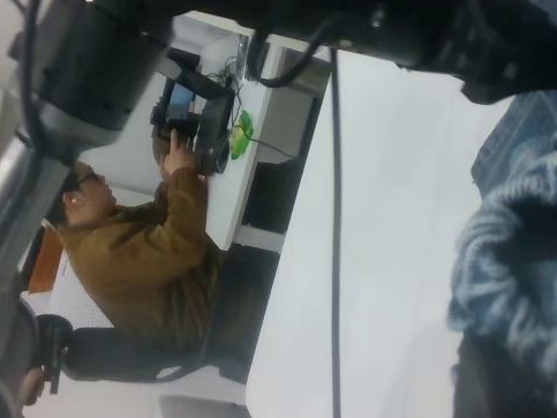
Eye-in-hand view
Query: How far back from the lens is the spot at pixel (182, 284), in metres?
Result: Approx. 2.12 metres
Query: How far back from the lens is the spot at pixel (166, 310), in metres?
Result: Approx. 2.12 metres
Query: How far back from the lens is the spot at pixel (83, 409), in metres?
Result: Approx. 3.36 metres
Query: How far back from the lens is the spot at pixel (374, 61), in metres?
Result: Approx. 0.75 metres
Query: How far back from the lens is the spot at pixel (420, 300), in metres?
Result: Approx. 0.53 metres
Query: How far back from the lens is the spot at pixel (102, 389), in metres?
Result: Approx. 3.36 metres
